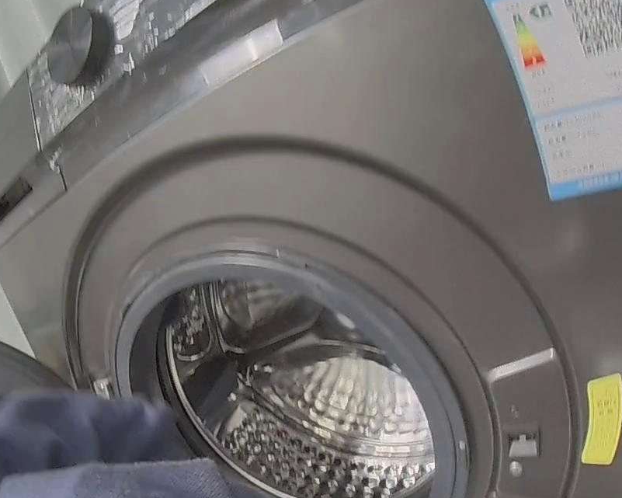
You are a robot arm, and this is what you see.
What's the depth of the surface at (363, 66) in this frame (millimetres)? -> ~204 millimetres
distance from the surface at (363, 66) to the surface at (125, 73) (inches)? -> ~5.9 inches
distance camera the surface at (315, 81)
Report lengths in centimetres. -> ~21.4 centimetres
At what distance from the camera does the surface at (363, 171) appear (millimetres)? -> ~222 millimetres
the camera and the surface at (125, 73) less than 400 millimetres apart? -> Yep
